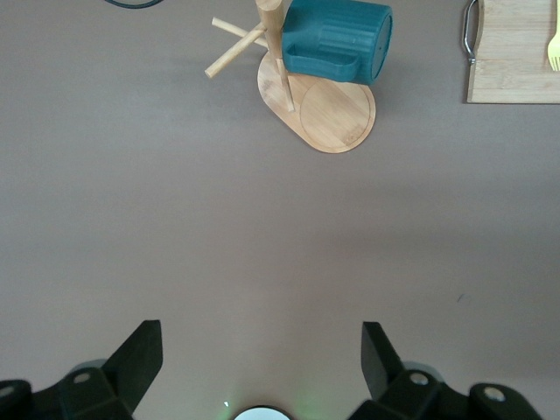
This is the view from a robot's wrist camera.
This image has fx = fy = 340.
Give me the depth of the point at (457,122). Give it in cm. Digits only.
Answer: 58.2
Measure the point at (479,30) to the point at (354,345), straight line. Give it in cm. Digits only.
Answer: 59.7
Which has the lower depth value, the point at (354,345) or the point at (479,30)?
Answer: point at (479,30)
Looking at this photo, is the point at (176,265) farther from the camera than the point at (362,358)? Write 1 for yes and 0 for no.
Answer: 1
